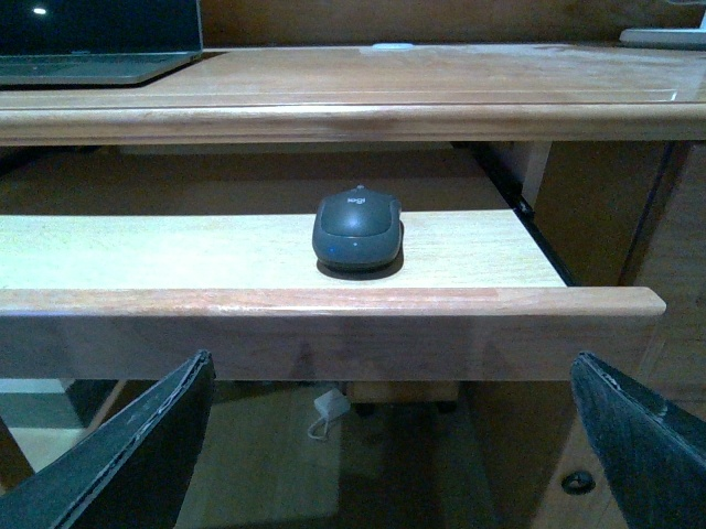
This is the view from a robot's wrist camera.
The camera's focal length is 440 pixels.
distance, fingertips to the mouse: 162 millimeters
